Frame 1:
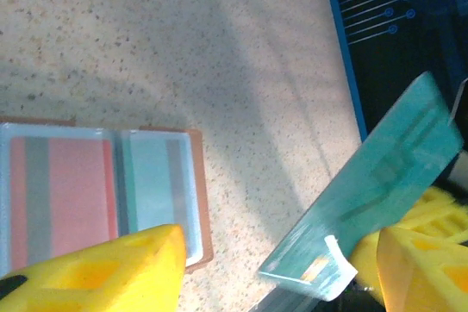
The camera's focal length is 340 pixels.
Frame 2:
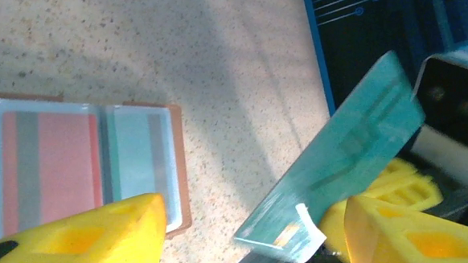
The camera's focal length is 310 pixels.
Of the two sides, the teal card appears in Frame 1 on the right.
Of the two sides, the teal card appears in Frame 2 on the right.
